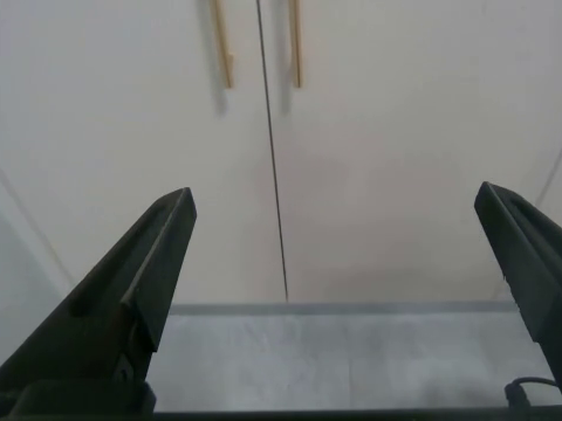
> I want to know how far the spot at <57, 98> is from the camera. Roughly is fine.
roughly 19 inches
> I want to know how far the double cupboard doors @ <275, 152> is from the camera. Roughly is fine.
roughly 21 inches
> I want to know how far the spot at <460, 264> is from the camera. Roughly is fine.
roughly 27 inches
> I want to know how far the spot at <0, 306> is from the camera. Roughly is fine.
roughly 24 inches
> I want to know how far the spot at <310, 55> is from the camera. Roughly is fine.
roughly 17 inches
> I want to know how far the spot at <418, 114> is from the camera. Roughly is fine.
roughly 19 inches
